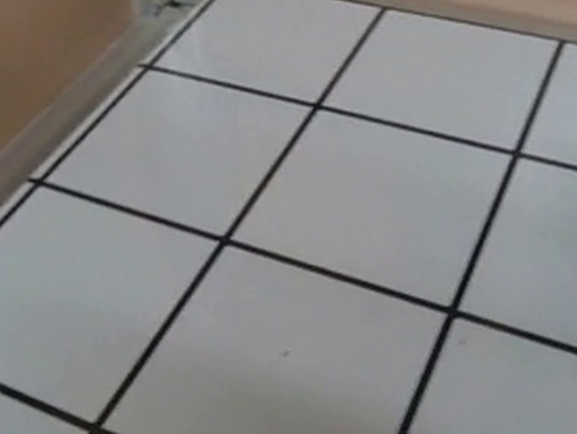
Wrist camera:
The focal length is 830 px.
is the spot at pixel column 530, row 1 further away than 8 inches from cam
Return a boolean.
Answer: true
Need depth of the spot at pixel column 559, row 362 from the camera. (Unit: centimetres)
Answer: 30.1 centimetres
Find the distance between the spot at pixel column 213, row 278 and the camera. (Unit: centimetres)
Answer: 33.7 centimetres
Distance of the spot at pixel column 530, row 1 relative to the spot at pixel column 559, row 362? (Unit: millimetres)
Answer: 257 millimetres
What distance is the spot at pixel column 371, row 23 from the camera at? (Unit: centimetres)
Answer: 46.7 centimetres
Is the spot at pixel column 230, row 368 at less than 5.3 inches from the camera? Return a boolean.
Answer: false
